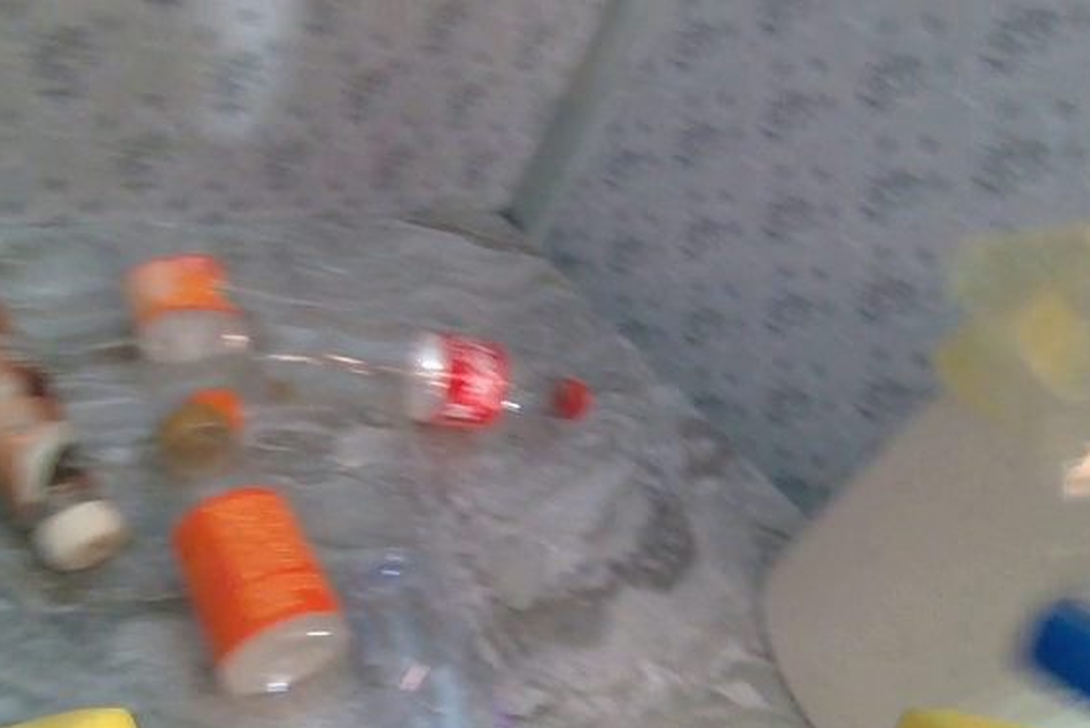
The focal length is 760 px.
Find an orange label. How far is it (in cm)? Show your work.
Location: (253, 573)
Endpoints: (188, 588), (305, 540)
Apparent size = sqrt((305 - 188)**2 + (588 - 540)**2) = 126 px
Real size ~ 5.5 cm
Depth = focal length * real size / apparent size = 760 * 5.5 / 126 = 33.2 cm
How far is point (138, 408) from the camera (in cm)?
43.4
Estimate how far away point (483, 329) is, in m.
0.65
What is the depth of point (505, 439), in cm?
56.0
